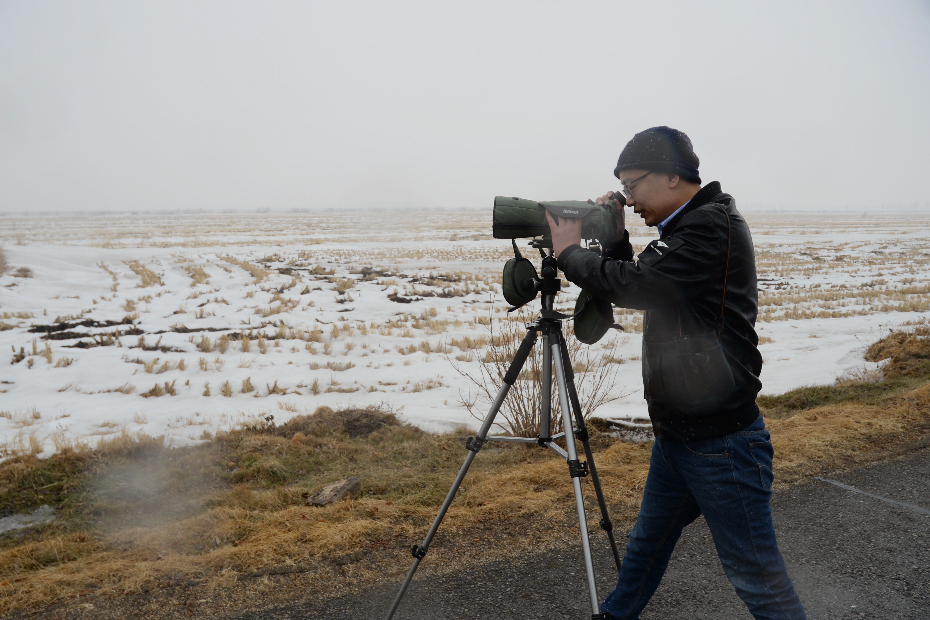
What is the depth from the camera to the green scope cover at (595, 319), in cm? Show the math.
Edges: (581, 291), (603, 335)
True size across the view ≈ 20.1 cm
Apparent size = √((603 − 581)² + (335 − 291)²) = 49 px
Focal length ≈ 560 px
Depth = focal length × true size / apparent size = 560 × 20.1 / 49 = 229.7 cm
